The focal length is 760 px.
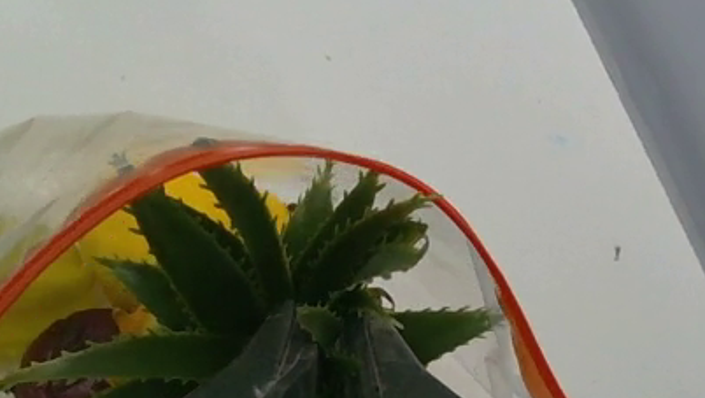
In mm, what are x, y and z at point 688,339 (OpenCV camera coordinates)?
(221, 93, 496)

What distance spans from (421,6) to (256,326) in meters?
0.415

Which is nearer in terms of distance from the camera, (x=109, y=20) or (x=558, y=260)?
(x=109, y=20)

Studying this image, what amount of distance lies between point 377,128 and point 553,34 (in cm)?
18.5

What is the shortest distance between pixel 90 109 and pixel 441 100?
217 millimetres

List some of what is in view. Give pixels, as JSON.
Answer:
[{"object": "yellow banana", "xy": [109, 246]}]

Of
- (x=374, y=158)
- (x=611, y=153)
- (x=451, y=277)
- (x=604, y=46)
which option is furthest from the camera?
(x=604, y=46)

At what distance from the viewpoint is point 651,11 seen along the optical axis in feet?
1.921

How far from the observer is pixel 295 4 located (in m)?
0.473

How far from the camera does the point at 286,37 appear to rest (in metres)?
0.459

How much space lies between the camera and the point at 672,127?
575 millimetres

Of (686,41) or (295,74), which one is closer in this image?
(295,74)

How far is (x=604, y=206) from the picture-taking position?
1.682ft

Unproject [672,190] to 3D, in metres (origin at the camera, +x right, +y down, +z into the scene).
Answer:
(0.233, -0.006, 0.553)

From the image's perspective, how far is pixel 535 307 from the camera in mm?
454

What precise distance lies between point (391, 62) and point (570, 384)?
0.226 m

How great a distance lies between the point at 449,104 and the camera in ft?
1.617

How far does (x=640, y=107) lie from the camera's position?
576 mm
